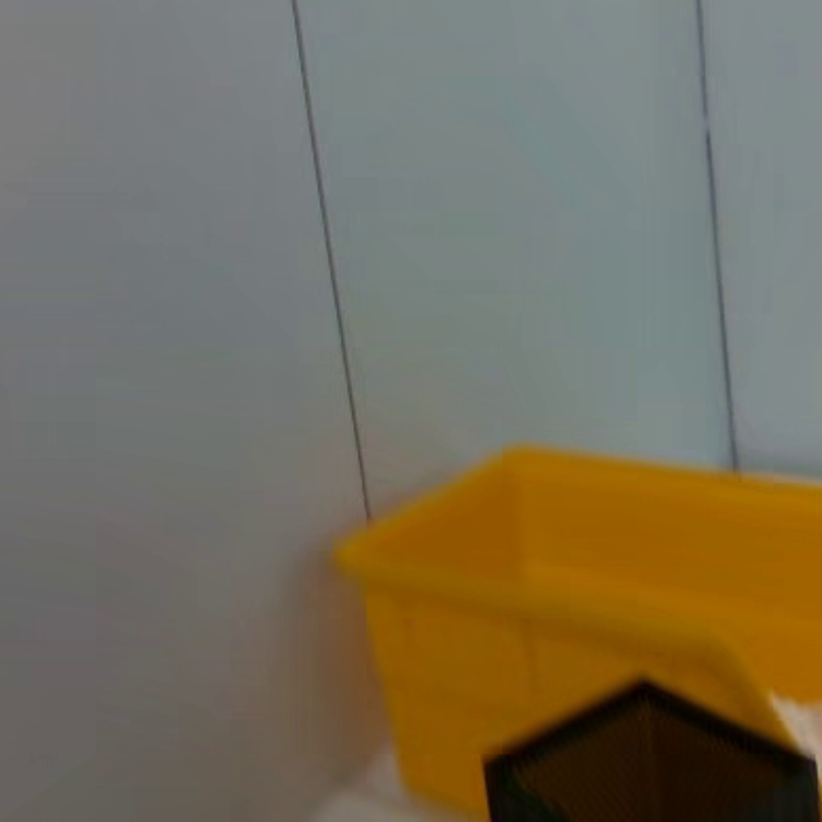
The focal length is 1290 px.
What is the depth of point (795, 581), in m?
0.559
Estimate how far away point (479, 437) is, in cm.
67.8
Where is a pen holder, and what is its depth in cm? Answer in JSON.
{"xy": [640, 767], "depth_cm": 43.8}
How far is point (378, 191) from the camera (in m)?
0.606
